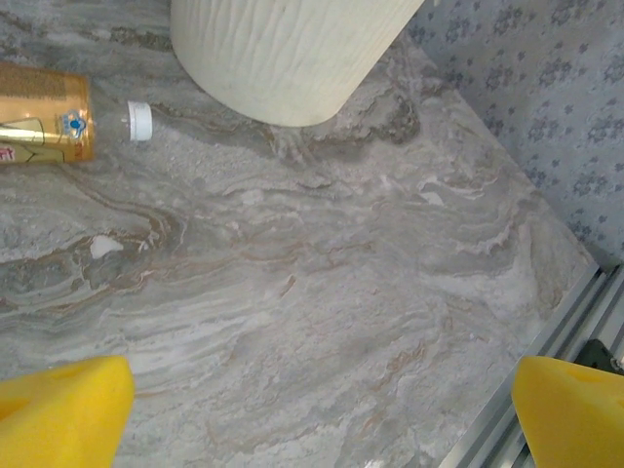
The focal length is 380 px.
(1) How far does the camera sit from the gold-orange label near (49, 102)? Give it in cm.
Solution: 25.3 cm
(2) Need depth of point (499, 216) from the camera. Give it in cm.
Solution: 51.9 cm
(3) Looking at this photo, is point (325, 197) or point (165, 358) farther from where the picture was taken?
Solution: point (325, 197)
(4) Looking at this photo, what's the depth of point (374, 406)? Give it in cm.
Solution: 31.8 cm
